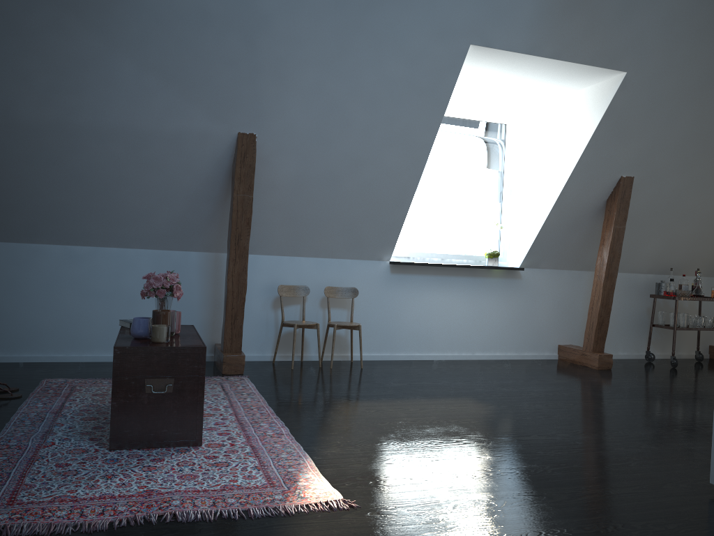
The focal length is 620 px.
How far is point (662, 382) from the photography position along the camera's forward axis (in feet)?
17.9

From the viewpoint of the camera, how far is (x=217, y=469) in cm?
271

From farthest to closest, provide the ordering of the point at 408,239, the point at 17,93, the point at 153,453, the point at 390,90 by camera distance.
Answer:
the point at 408,239
the point at 390,90
the point at 17,93
the point at 153,453

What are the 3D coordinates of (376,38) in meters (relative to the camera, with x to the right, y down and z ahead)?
(0.14, -1.63, 4.40)

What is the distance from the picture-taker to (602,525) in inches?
91.2

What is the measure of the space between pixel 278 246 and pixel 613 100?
10.3 feet

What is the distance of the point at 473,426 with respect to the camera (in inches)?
144

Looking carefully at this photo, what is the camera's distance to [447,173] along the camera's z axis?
22.5 m

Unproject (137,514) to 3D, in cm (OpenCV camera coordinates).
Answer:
(-77, 87, 217)

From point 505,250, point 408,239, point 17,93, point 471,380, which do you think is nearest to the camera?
point 17,93

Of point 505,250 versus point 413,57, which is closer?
point 413,57

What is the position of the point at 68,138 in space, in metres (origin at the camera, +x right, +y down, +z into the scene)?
(-2.06, -0.92, 4.42)

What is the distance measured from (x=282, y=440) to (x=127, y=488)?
2.96 ft

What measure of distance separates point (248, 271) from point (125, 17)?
2.31 meters

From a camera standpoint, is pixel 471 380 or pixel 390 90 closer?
pixel 390 90

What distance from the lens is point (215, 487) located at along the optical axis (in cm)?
250

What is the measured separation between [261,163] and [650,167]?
365 centimetres

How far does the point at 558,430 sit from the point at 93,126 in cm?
372

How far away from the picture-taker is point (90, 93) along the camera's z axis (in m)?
4.24

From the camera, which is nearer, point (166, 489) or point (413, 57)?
point (166, 489)

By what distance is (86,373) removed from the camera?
15.3 feet

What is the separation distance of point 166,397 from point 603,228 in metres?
4.61

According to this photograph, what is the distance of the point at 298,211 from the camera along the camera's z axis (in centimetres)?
530
